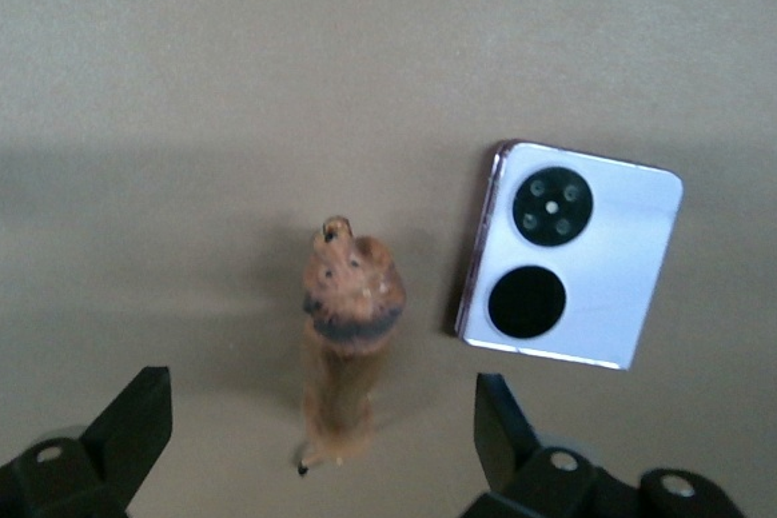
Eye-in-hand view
[request] Distance from the end of the fingers to the phone at pixel (x=573, y=252), please. Give it in cm. Digits only.
[reply] 11.0
[request] what is distance of the lion at pixel (x=347, y=341) to the camera
Give it in cm. Digits only.
[reply] 15.1
[request] how much up/down does the arm need to go, in the end effector's frame, to face the lion at pixel (x=347, y=341) straight on
Give it in cm.
[reply] 2.4 up
